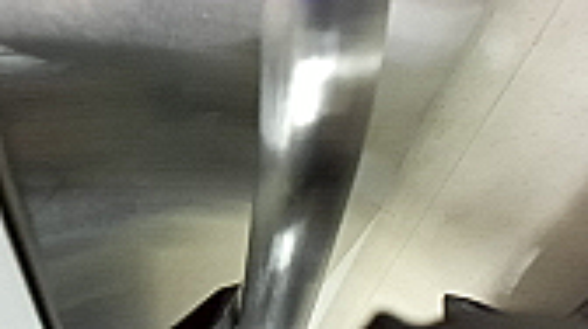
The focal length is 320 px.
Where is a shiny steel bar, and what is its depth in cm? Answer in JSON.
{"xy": [323, 33], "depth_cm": 8.2}
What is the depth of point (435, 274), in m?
0.875
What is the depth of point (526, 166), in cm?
71.5
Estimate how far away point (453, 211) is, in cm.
80.4
